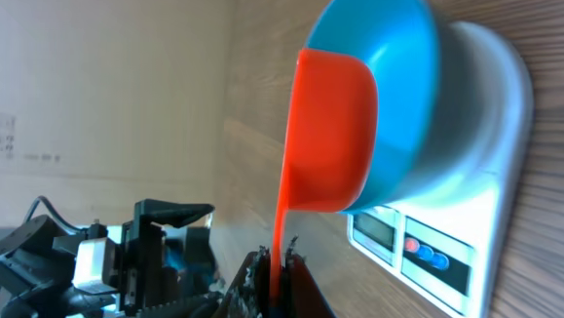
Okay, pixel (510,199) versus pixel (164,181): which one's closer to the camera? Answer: pixel (510,199)
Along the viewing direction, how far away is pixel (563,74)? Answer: 19.3 cm
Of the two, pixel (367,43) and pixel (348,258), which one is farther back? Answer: pixel (348,258)
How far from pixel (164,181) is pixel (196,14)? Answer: 51.2 cm
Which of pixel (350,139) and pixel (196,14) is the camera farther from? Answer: pixel (196,14)
